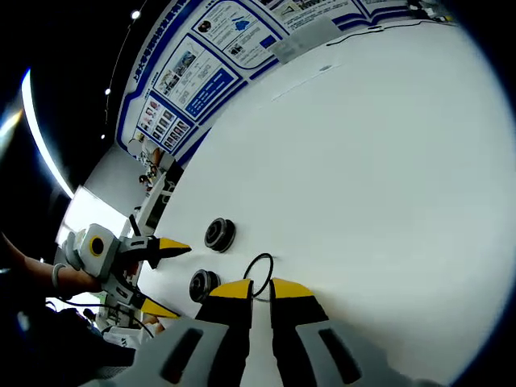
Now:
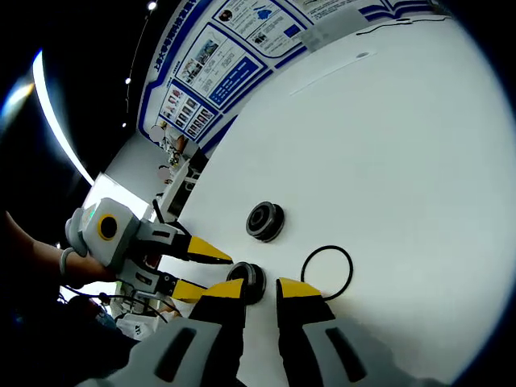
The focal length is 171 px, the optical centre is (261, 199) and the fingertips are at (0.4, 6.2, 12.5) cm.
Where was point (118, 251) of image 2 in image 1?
[105, 266]
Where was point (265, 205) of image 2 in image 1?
[219, 220]
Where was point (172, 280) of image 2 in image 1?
[142, 298]
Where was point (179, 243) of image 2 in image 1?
[152, 244]
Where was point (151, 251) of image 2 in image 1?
[131, 262]
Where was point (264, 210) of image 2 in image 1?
[217, 225]
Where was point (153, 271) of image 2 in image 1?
[129, 287]
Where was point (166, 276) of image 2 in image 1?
[137, 294]
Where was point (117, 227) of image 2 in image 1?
[103, 246]
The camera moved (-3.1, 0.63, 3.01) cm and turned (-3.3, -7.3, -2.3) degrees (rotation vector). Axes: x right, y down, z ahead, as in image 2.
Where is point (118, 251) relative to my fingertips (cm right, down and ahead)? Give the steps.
Same point in image 1: (105, 266)
Lens distortion: too large to triangulate
Depth by eye ≈ 13.2 cm
Right of the camera ≈ -15.5 cm
Down from the camera ≈ 5.7 cm
From the fingertips = (right, down, depth) - fingertips = (-15.5, 5.7, 13.2) - (0.4, 6.2, 12.5) = (-15.9, -0.5, 0.7) cm
Between the fingers? no
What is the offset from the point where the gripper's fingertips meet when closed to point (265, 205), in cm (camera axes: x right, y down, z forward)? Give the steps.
Same point in image 1: (219, 220)
Lens distortion: small
With the camera's turn undone = (219, 220) rotated by (3.3, 7.3, 2.3) degrees = (241, 208)
Parallax in x = 241 - 265 = -24 px
Pixels from centre = 241 - 261 = -20 px
Depth = (focal length · move right - pixels from centre · move ahead) / parallax = (171 · (-3.1) - (-20) · 3.01) / (-24) = (-530.1 - (-60.2)) / (-24) = -469.9 / (-24) = 19.6 cm
Right of the camera = (x - centre x) · depth / focal length = (265 - 261) · 19.6 / 171 = 0.5 cm
Down from the camera = (y - centre y) · depth / focal length = (205 - 199) · 19.6 / 171 = 0.7 cm
From the fingertips = (right, down, depth) - fingertips = (0.5, 0.7, 19.6) - (0.4, 6.2, 12.5) = (0.1, -5.5, 7.1) cm
Between the fingers? no
